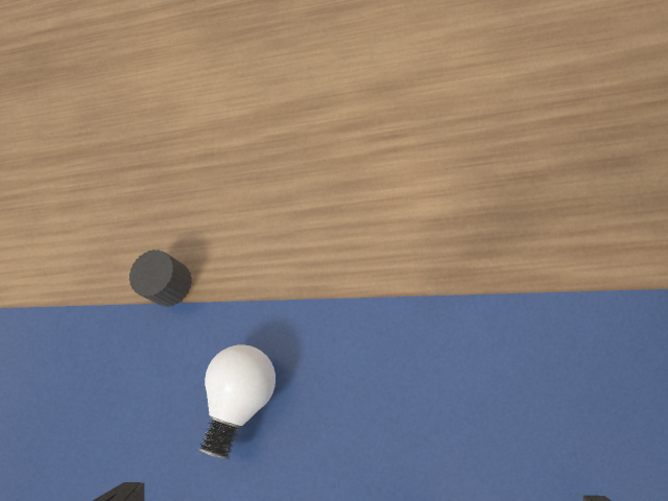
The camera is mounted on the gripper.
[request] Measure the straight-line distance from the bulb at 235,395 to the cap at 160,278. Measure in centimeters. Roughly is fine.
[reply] 7 centimeters
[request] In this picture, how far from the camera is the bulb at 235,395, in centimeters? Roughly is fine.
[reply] 26 centimeters
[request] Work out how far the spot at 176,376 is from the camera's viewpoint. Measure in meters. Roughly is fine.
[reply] 0.30 meters
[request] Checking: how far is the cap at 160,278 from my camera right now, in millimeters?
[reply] 300 millimeters
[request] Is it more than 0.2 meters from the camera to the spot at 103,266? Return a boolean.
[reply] True
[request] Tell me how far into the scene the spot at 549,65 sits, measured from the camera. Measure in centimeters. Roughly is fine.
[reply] 30 centimeters
